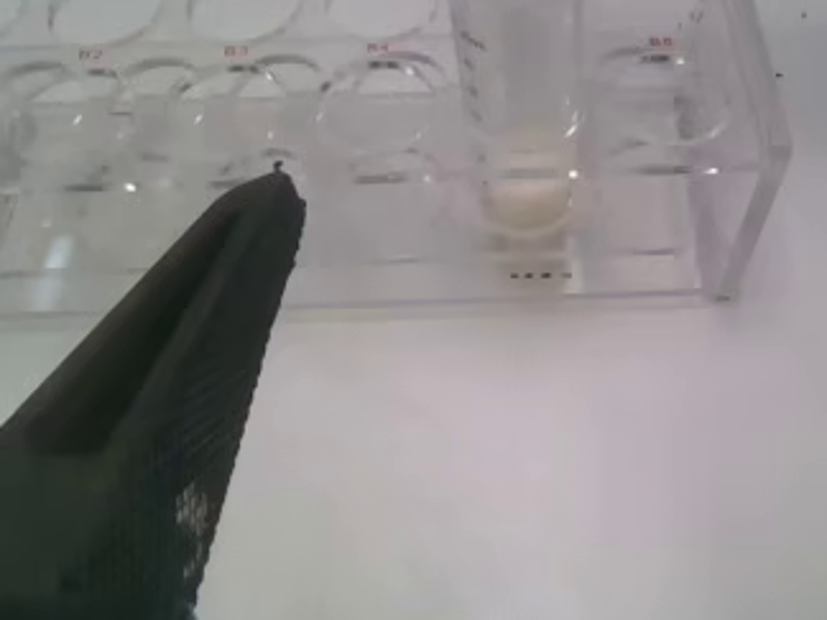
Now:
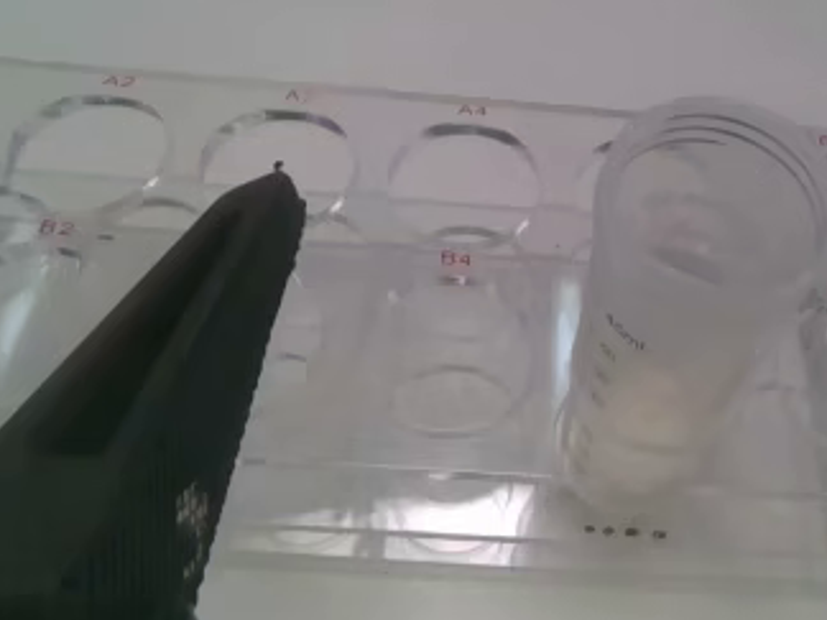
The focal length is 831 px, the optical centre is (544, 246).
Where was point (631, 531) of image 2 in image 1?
[545, 275]
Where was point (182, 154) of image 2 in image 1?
[172, 11]
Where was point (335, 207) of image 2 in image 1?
[290, 30]
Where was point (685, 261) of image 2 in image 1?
out of view
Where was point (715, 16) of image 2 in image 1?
out of view
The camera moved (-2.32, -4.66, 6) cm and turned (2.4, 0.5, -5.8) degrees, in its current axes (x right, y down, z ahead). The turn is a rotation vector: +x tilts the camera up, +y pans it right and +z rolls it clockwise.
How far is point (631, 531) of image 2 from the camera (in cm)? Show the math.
Match in image 1: (545, 275)
Lens distortion: small
Corrected for the turn = (545, 275) rotated by (-2.4, -0.5, 5.8) degrees = (533, 309)
Disparity in y = 309 - 531 = -222 px
Pixels from centre = 309 - 246 = 63 px
Depth = (focal length × move down - pixels from centre × move ahead) / disparity = (831 × (-4.66) - 63 × 6) / (-222) = (-3872.46 - 378) / (-222) = -4250.46 / (-222) = 19.1 cm
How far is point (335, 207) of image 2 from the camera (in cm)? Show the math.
Match in image 1: (290, 30)
Lens distortion: small
Corrected for the turn = (290, 30) rotated by (-2.4, -0.5, 5.8) degrees = (306, 42)
Disparity in y = 42 - 207 = -165 px
Pixels from centre = 42 - 246 = -204 px
Depth = (focal length × move down - pixels from centre × move ahead) / disparity = (831 × (-4.66) - (-204) × 6) / (-165) = (-3872.46 - (-1224)) / (-165) = -2648.46 / (-165) = 16.1 cm
